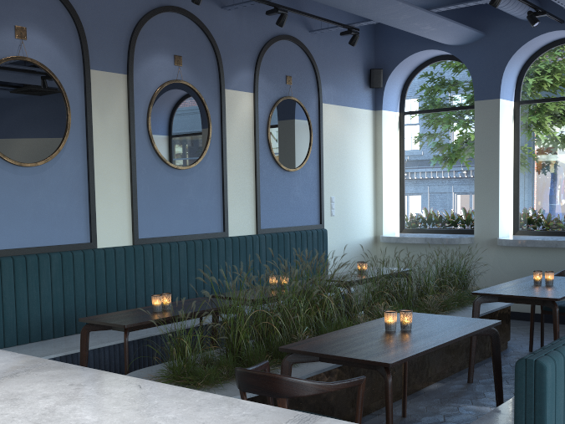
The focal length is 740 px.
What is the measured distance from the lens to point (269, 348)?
486 cm

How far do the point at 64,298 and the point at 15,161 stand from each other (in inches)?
46.1

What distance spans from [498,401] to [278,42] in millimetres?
5052

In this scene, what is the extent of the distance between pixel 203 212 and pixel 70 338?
2047 mm

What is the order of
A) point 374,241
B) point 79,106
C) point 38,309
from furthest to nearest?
point 374,241
point 79,106
point 38,309

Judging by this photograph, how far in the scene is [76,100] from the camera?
624 centimetres

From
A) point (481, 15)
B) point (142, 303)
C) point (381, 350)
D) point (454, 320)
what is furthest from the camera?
point (481, 15)

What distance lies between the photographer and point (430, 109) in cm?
1019

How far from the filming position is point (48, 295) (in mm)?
5904

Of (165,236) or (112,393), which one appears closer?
(112,393)

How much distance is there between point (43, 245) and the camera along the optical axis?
596 centimetres

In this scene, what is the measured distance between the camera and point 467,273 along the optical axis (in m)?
7.33

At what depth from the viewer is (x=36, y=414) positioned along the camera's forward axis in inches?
65.7

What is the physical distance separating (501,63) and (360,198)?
2.40 m

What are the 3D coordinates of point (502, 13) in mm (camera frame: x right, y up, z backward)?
(2628, 2359, -9079)

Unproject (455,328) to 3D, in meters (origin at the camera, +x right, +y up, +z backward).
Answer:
(1.05, -0.71, -4.51)

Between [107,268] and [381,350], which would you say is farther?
[107,268]

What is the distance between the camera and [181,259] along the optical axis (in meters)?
7.11

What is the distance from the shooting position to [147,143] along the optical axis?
6871 millimetres

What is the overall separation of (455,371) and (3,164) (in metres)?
4.12

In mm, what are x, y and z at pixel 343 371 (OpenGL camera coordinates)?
(415, -1078, -4965)

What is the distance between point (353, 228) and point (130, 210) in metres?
3.83
